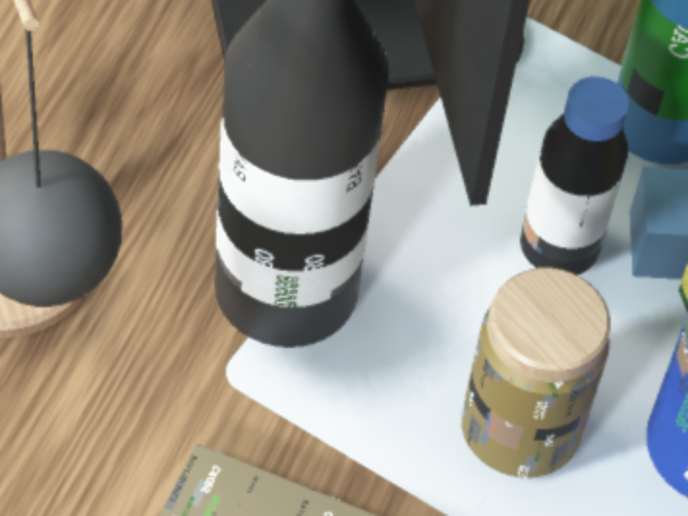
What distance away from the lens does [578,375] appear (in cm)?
110.8

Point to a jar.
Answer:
[536,372]

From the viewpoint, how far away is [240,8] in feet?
4.355

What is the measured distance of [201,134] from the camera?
1291mm

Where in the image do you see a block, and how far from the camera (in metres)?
[675,221], 1.228 metres

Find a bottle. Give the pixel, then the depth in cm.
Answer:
[576, 178], 118.1 cm

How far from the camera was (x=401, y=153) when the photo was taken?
129.2 centimetres

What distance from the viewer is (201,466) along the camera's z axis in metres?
1.152

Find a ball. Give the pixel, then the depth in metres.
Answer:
[43, 229], 0.959 metres
